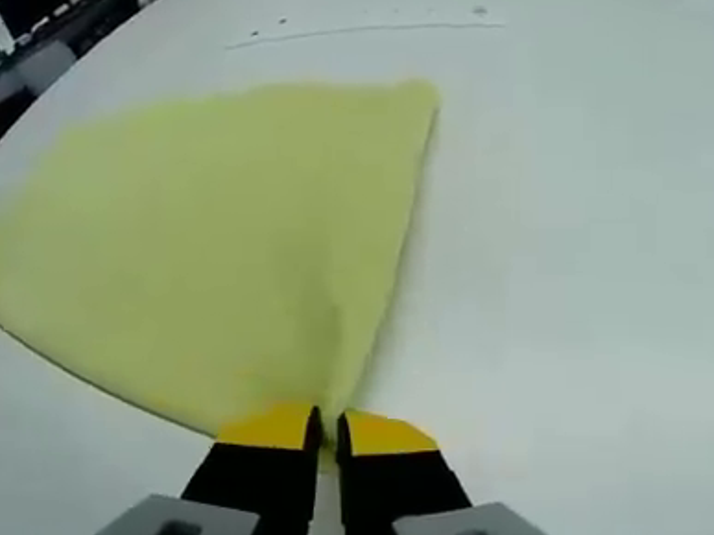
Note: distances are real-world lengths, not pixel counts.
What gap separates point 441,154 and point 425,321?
0.095m

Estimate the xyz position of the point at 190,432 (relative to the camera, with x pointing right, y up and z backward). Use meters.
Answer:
(-0.063, -0.066, -0.133)

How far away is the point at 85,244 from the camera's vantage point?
0.654 feet

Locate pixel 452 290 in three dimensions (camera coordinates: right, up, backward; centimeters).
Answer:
(3.8, -0.9, -15.1)

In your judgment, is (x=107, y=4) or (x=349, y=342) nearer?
(x=349, y=342)

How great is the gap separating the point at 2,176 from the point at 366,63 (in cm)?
44.7

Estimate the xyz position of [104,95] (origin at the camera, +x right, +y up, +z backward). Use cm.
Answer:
(-30.0, 20.2, -35.8)

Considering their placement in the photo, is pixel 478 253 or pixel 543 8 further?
pixel 543 8

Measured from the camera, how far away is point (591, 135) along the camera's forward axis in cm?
18.4

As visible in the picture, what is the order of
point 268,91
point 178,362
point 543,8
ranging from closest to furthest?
point 178,362 < point 268,91 < point 543,8

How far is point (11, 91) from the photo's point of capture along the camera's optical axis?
4.979 feet

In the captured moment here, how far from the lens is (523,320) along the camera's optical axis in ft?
0.452

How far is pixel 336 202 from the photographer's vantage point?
0.177 meters

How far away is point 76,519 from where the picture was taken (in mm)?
111

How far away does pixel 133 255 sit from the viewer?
18.5 cm

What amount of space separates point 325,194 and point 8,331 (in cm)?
22.6

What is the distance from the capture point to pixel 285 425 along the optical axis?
0.097 metres

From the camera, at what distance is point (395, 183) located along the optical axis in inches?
7.02

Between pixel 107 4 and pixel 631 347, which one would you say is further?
pixel 107 4

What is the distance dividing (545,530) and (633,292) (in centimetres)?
9.8

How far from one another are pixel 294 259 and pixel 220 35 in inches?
14.17

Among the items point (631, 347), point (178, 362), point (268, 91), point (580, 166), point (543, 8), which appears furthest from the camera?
point (543, 8)

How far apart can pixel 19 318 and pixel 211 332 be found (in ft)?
0.507
